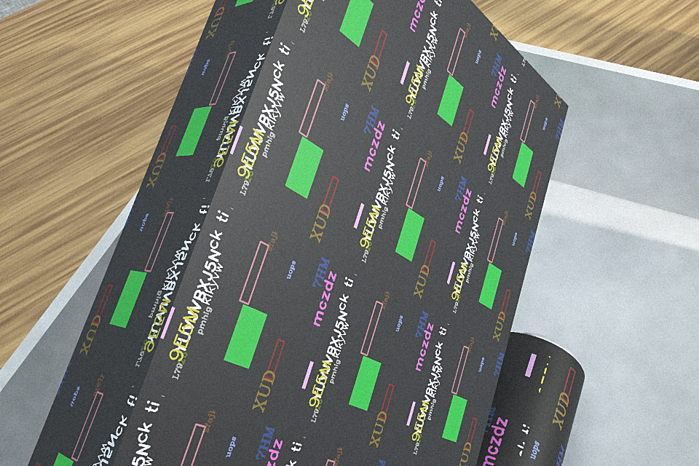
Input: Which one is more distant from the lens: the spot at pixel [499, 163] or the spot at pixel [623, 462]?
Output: the spot at pixel [623, 462]
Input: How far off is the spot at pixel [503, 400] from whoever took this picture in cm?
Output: approx. 40.9 cm
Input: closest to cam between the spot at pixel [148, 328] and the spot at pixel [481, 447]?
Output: the spot at pixel [148, 328]
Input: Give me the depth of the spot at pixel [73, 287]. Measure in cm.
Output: approx. 40.6 cm
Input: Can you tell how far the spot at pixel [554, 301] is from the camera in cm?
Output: approx. 52.0 cm
